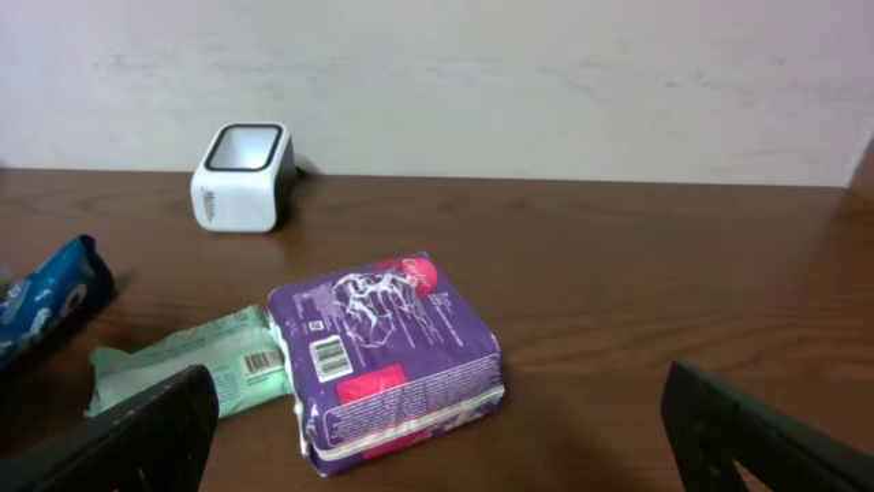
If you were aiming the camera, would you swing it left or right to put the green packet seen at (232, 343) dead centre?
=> left
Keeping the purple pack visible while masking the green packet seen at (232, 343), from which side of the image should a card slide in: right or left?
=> left
